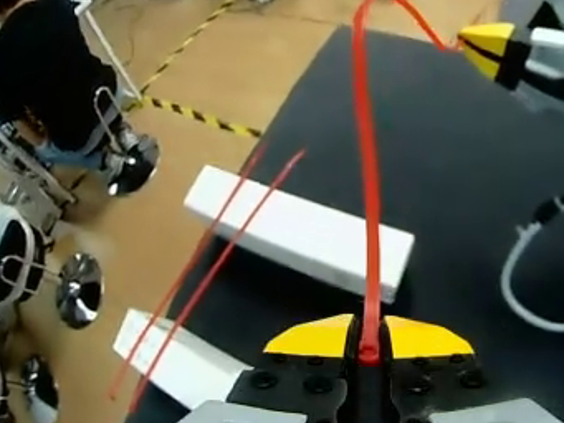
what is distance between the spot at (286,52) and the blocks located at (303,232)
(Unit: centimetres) 174.6 centimetres
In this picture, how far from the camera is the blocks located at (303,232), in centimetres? 38.6 centimetres
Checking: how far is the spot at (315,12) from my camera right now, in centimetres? 200.0 centimetres
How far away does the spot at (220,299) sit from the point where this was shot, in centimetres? 49.2 centimetres
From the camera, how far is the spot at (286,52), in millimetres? 1867 millimetres
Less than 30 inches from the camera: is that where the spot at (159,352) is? yes
